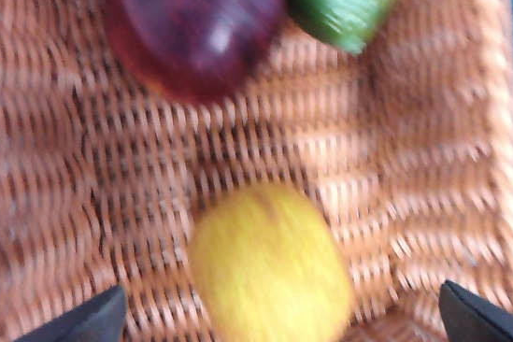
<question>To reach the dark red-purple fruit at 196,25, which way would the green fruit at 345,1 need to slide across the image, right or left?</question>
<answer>left</answer>
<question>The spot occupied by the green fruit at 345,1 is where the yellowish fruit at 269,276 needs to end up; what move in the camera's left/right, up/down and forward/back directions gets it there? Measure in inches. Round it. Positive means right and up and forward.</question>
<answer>1, 4, 0</answer>
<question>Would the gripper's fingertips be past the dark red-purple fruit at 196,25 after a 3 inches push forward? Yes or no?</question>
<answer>yes</answer>
